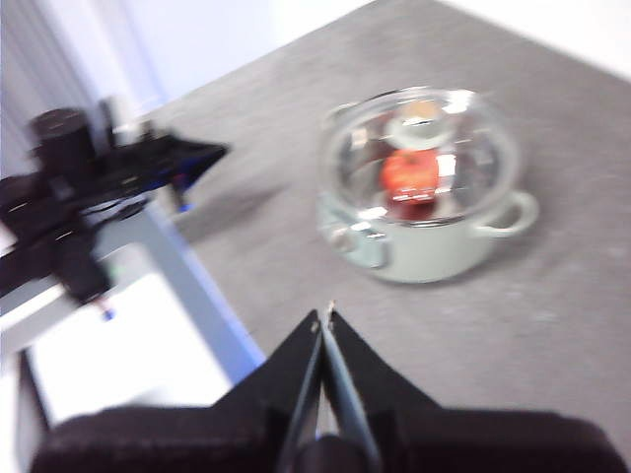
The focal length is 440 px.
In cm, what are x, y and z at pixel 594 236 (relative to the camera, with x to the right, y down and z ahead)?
(36.6, 0.1, 60.5)

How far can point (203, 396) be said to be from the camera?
1.728ft

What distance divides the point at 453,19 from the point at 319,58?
0.31 m

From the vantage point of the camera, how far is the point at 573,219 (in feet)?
2.05

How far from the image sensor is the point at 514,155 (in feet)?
1.74

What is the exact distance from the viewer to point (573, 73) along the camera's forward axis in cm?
81.8

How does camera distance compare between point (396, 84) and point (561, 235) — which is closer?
point (561, 235)

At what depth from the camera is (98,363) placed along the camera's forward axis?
0.57 metres

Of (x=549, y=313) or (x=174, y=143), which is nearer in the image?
(x=549, y=313)

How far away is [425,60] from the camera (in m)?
0.90

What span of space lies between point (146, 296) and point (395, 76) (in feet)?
2.01

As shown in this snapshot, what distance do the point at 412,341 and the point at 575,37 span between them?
0.69 meters

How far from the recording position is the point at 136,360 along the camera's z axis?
0.56m

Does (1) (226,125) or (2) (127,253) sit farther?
(1) (226,125)

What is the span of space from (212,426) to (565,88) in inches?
35.83

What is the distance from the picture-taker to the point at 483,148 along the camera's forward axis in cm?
58.3

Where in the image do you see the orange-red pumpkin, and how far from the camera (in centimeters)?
[409, 176], 56.2 centimeters

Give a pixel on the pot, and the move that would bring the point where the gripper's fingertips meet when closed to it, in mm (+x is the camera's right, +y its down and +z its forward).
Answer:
(423,231), offset (109, -30, 349)

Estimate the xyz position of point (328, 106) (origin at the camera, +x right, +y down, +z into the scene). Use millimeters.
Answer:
(10, -244, 844)
